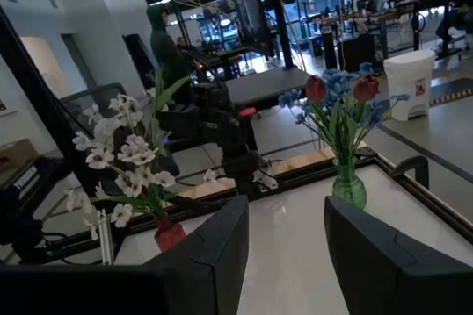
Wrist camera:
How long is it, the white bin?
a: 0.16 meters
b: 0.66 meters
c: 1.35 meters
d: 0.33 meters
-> b
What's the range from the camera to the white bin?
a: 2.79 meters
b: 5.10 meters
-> a
